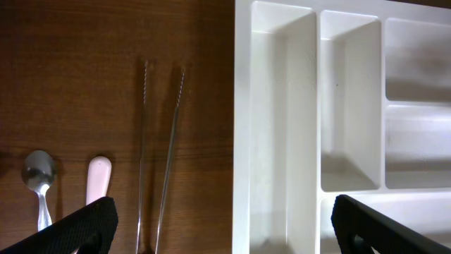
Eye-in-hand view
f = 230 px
Trimming the image upward from its lower edge, which of the spoon at <39, 168> or the thin metal utensil at <176, 110> is the first to be trimmed off? -> the spoon
In image coordinates where y increases downward, which object has the bigger y value: the spoon at <39, 168> or the thin metal utensil at <176, 110>? -> the spoon
Suppose the photo fades out column by column, beginning on the left. Is the spoon at <39, 168> gone before the middle of the picture? -> yes
Which way, left or right in the image, would the thin metal utensil at <176, 110> be shoved if the spoon at <39, 168> were pushed straight into it? -> right
